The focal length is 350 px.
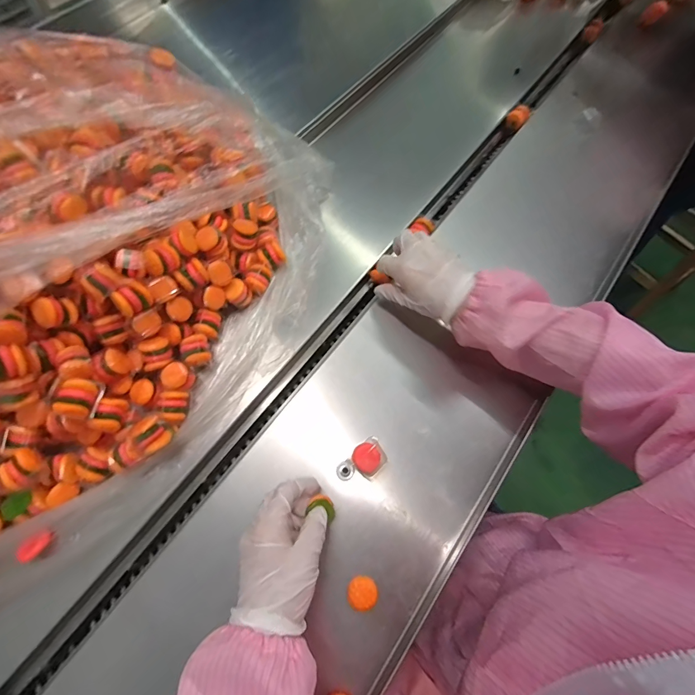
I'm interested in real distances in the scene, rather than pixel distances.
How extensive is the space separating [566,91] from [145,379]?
2.633 ft

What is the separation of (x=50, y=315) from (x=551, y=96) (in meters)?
0.78

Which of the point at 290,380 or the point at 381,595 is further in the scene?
the point at 290,380

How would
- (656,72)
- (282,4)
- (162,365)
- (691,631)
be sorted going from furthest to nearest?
1. (282,4)
2. (656,72)
3. (162,365)
4. (691,631)

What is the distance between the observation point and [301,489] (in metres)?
0.33

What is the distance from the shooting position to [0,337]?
1.050 feet

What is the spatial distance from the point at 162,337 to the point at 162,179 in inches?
6.86

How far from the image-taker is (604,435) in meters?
0.36

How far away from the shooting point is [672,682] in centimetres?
16.2

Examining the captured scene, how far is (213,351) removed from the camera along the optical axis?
43.5 centimetres

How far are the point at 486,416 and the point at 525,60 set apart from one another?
831mm

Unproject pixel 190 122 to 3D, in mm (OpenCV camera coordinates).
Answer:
(-176, -252, 397)

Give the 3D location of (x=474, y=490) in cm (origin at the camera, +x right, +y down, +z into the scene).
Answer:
(13.9, 15.6, 38.6)

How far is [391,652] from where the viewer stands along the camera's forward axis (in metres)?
0.32

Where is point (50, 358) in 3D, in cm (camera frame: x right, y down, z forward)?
(-29.4, 1.1, 35.0)

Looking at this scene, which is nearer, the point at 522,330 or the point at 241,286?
the point at 522,330

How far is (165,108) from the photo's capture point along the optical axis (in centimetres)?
38.6

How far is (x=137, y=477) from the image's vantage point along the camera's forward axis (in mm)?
371

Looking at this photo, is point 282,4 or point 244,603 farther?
point 282,4

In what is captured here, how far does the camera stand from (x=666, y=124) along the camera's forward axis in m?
0.65

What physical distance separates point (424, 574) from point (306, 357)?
26.9 cm

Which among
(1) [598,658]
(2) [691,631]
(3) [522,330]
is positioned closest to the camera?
(2) [691,631]

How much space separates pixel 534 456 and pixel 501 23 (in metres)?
1.14
